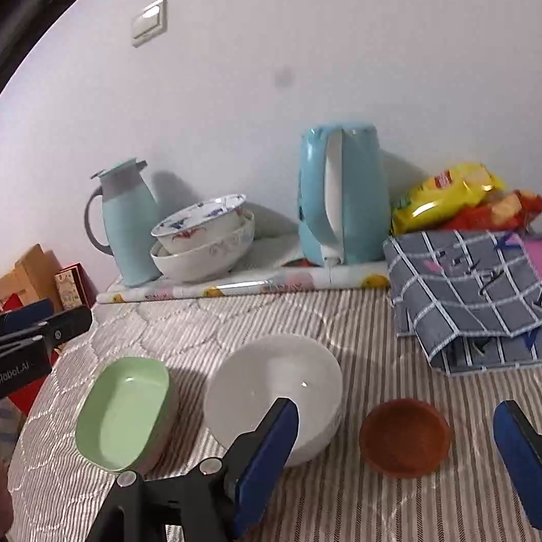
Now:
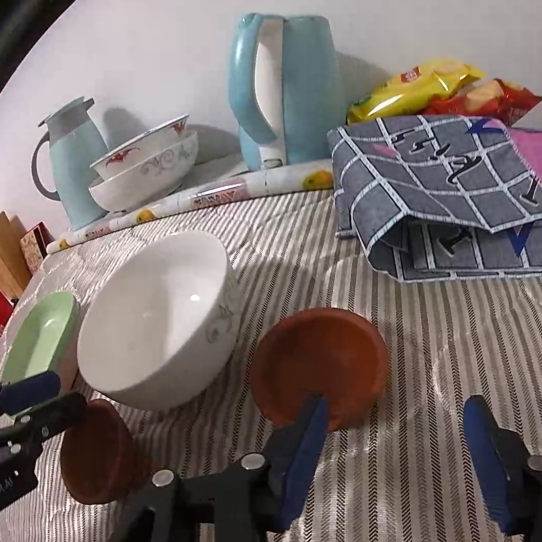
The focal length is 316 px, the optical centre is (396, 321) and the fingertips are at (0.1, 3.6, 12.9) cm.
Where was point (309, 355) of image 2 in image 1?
[397, 432]
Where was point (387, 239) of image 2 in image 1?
[443, 349]
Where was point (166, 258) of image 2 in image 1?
[275, 350]
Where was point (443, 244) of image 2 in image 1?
[477, 346]
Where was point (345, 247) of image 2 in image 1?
[404, 345]
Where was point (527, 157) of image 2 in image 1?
[538, 268]
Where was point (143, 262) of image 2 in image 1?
[254, 352]
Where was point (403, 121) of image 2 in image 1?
[443, 237]
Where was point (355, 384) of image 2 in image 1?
[429, 450]
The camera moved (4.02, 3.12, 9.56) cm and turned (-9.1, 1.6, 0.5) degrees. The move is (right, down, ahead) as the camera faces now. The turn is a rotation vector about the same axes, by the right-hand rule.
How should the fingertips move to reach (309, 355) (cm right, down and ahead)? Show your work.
In image 1: (397, 432)
Lens distortion: small
With the camera's turn undone = (397, 432) rotated by (9.1, -1.6, -0.5) degrees = (389, 378)
Disparity in x = 389 - 309 = 80 px
Pixels from centre = 389 - 396 = -7 px
Depth = (focal length × move right - pixels from centre × move ahead) / disparity = (316 × 4.02 - (-7) × 9.56) / 80 = (1270.32 - (-66.92)) / 80 = 1337.24 / 80 = 16.7 cm
Right of the camera ≈ -4.8 cm
Down from the camera ≈ 1.9 cm
Offset = (right, down, depth) - fingertips = (-4.8, 1.9, 16.7) - (0.1, 3.6, 12.9) = (-4.9, -1.7, 3.8) cm
Between the fingers? no
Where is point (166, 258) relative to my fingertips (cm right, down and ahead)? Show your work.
In image 1: (275, 350)
Lens distortion: too large to triangulate
Depth by eye ≈ 17.7 cm
Right of the camera ≈ -16.3 cm
Down from the camera ≈ -4.5 cm
Offset = (right, down, depth) - fingertips = (-16.3, -4.5, 17.7) - (0.1, 3.6, 12.9) = (-16.4, -8.1, 4.8) cm
Between the fingers? no
